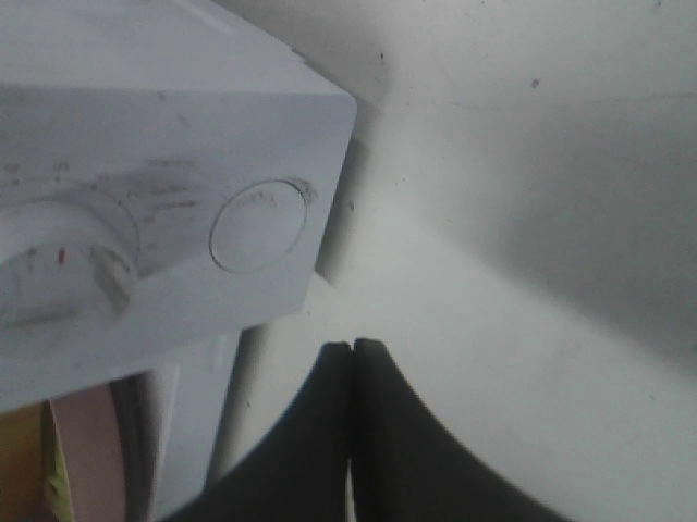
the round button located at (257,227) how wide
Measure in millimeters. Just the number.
34
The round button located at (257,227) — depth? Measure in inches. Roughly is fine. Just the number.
7
